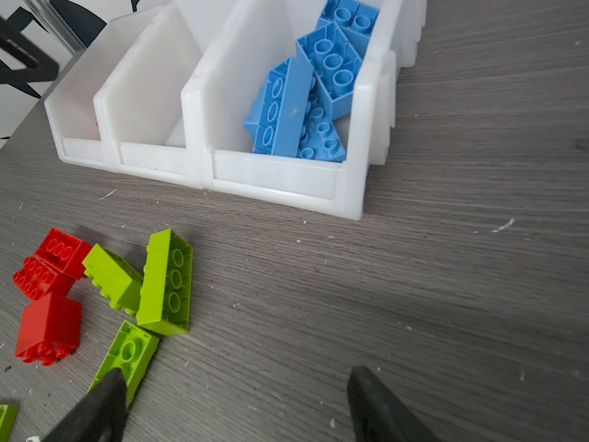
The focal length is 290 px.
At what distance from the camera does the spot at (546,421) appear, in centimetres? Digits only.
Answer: 13.9
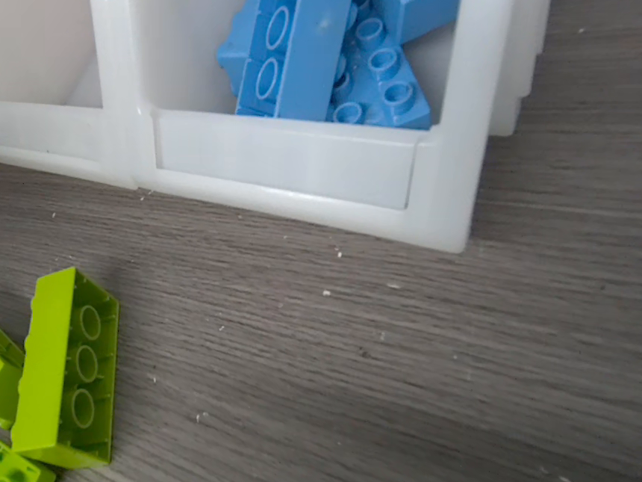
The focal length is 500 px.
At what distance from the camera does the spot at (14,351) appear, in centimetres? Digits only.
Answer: 19.6
